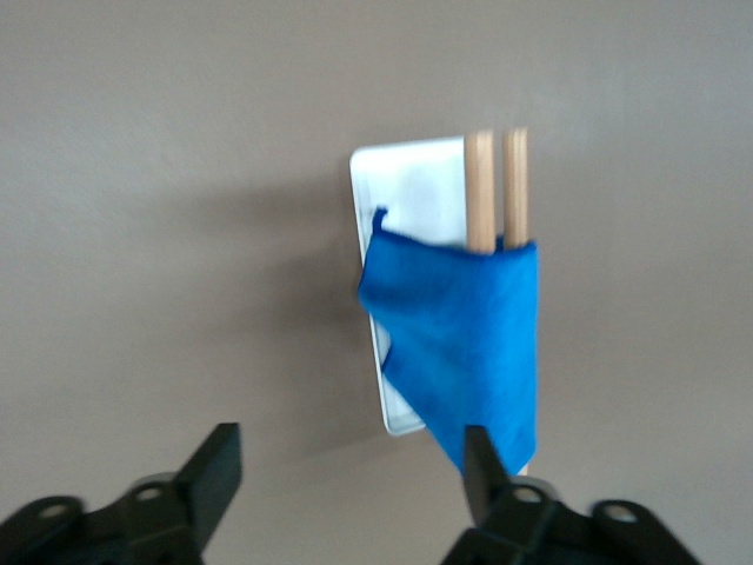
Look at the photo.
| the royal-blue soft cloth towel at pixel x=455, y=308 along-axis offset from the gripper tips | 11 cm |
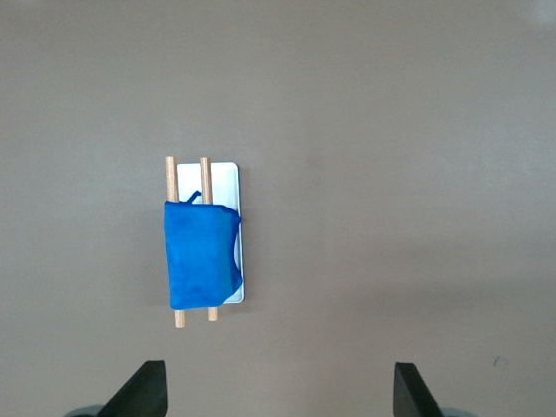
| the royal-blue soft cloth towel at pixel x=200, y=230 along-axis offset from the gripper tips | 38 cm |
